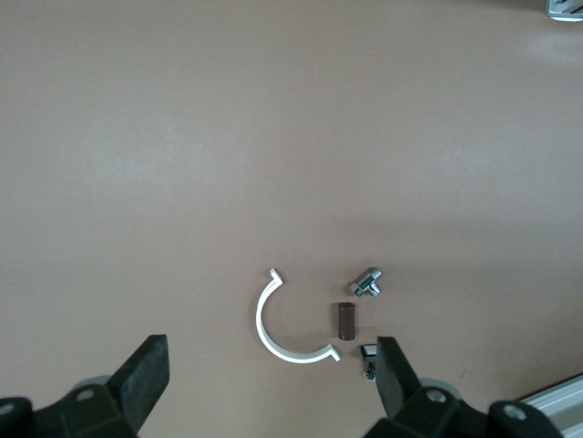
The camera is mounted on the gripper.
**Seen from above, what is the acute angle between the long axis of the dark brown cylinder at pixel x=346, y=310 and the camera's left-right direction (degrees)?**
89

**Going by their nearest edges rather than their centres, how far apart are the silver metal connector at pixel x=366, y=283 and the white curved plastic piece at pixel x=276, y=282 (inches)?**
3.6

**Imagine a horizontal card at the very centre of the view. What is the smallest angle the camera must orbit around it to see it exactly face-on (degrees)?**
6

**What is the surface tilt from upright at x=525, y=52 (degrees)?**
90

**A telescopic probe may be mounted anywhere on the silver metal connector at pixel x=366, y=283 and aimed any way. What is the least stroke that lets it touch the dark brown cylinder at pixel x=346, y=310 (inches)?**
0.6

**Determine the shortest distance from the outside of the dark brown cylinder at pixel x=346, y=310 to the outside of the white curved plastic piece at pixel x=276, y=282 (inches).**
0.8

